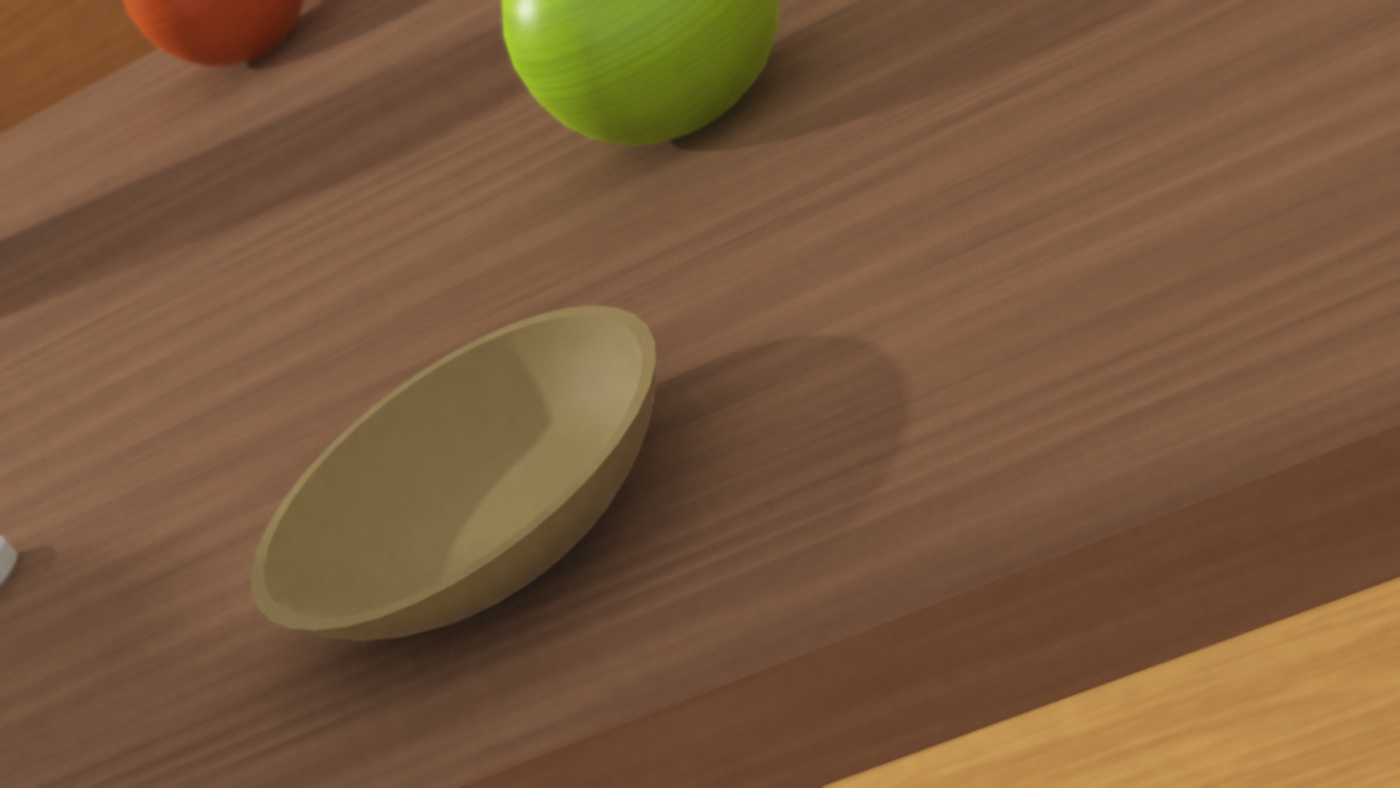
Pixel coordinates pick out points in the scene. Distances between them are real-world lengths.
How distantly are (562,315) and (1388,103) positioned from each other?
0.164m

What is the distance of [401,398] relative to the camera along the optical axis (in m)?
0.482

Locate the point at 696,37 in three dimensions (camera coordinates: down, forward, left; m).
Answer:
(-0.082, 0.532, 0.001)

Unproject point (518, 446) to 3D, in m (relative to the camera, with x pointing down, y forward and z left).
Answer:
(0.011, 0.471, 0.037)

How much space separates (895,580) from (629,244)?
0.180 metres

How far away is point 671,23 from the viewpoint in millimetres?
529

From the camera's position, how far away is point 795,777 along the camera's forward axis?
38.7 cm

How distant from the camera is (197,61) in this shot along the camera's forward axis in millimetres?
827

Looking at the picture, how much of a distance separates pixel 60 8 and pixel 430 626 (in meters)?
0.881

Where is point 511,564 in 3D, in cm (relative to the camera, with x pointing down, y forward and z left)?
(3.0, 40.7, 3.3)

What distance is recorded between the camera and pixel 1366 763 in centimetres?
118.4

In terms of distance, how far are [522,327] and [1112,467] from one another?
0.497 feet

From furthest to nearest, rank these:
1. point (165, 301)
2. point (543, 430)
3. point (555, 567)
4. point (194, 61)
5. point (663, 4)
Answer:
point (194, 61)
point (165, 301)
point (663, 4)
point (543, 430)
point (555, 567)

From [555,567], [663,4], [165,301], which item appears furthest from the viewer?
[165,301]

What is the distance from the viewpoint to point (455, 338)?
1.782 feet

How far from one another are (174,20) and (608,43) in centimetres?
32.4

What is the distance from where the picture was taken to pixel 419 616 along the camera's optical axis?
410mm

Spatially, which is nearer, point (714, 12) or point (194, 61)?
point (714, 12)

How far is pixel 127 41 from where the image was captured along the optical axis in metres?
1.223

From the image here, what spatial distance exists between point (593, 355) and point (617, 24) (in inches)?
3.95

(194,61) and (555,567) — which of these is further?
(194,61)

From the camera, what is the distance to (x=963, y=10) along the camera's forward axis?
539 mm

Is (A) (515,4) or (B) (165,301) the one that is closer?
(A) (515,4)
